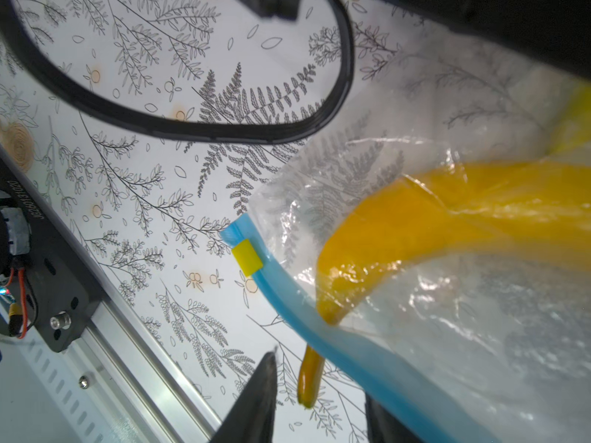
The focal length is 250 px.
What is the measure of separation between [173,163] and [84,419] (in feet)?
0.711

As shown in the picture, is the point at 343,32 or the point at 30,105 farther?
the point at 30,105

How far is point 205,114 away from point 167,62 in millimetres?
43

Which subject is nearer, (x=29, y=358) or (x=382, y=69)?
(x=382, y=69)

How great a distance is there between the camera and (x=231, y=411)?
67 millimetres

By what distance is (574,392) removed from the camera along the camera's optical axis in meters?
0.102

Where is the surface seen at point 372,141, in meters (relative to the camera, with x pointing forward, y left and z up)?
(0.126, -0.040, 0.039)

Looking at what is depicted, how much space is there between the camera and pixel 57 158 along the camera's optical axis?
0.208 m

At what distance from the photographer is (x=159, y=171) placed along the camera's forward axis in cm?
17.5

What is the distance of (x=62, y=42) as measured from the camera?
0.647 feet

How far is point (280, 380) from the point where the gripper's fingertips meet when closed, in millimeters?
75

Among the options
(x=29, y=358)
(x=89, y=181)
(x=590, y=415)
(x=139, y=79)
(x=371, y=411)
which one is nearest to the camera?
(x=371, y=411)

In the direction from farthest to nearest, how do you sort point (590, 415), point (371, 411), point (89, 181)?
point (89, 181) → point (590, 415) → point (371, 411)

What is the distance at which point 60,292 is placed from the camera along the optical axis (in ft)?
0.673

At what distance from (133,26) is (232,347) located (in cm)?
20.7

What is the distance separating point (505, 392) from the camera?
112mm

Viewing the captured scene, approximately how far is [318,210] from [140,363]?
17.5cm

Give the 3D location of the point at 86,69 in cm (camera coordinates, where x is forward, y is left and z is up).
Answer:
(19.1, 14.8, 10.0)

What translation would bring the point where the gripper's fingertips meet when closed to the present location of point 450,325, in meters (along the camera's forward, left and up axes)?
(0.024, -0.070, 0.002)

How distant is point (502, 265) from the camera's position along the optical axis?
109mm

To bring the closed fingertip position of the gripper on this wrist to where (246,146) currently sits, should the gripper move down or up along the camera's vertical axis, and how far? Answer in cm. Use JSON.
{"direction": "up", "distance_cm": 9.3}

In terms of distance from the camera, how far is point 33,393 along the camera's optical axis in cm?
24.0

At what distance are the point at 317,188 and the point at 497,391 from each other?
13.2 cm

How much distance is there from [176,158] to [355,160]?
0.116 metres

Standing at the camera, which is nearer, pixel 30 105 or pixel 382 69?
pixel 382 69

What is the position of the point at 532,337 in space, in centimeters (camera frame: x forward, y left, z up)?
(10.7, -11.2, -5.1)

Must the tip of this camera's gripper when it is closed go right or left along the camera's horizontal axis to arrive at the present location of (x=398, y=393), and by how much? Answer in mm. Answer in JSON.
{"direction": "right", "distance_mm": 23}
